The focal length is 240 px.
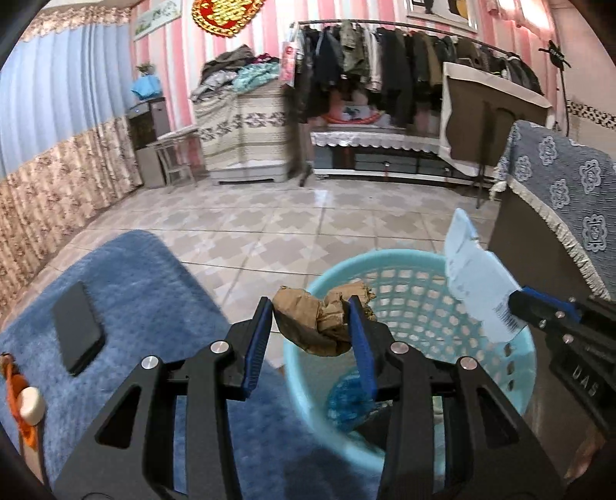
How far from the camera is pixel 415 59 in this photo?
3.724ft

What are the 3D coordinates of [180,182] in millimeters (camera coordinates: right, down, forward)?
(-1381, -664, 2251)

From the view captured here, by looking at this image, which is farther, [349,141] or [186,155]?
[186,155]

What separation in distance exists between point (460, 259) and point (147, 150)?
2850 millimetres

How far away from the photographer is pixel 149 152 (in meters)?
2.043

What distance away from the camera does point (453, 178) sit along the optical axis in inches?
65.36

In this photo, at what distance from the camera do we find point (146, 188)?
7.591ft

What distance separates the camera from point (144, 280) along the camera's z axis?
254mm

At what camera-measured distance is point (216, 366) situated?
0.064m

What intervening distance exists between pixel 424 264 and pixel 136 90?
2.972m

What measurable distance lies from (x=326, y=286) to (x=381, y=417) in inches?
7.68

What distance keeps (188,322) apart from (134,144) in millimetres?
2902

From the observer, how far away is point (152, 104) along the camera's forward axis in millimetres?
1798

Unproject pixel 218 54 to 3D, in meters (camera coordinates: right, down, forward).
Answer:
(-0.883, -1.867, 1.659)

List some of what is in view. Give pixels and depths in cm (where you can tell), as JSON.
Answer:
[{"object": "crumpled brown paper wad", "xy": [316, 321], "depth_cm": 11.5}, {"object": "blue blanket", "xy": [146, 292], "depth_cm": 23.7}, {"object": "light blue mesh basket", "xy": [424, 292]}, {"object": "white disc", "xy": [27, 400]}, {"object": "carton", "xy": [477, 285], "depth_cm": 15.3}, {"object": "black phone", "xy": [77, 327]}]

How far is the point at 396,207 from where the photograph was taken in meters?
1.442

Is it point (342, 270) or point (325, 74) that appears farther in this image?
point (325, 74)

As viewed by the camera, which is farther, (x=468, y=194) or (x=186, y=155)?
(x=186, y=155)
